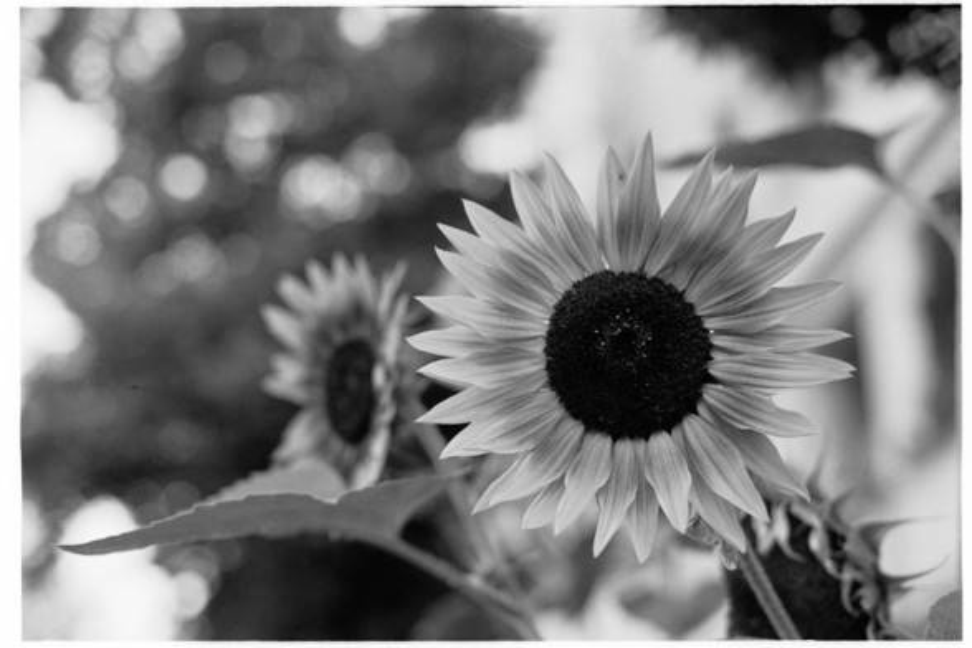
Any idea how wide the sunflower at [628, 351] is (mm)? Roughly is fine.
134 millimetres
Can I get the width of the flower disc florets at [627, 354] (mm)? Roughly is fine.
56 millimetres
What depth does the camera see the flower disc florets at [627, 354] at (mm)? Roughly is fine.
556 millimetres
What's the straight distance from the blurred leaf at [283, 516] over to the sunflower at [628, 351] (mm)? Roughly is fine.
139 millimetres
